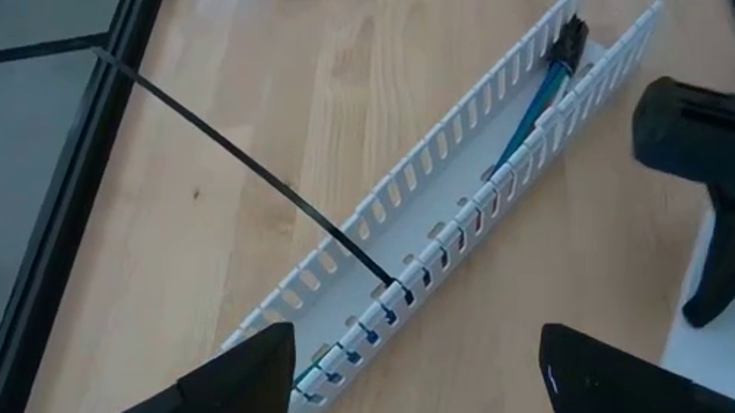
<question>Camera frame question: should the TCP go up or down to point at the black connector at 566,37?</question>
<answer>Shift up.</answer>
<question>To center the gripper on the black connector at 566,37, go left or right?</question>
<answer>Hmm, right.</answer>
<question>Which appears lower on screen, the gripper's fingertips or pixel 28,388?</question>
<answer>In the shot, pixel 28,388 appears lower than the gripper's fingertips.</answer>
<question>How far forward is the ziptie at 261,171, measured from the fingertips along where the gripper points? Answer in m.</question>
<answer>Still 0.241 meters.</answer>
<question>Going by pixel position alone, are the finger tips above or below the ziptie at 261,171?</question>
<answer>The finger tips appear below the ziptie at 261,171 in the picture.</answer>
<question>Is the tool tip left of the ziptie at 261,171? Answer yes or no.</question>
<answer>No.</answer>
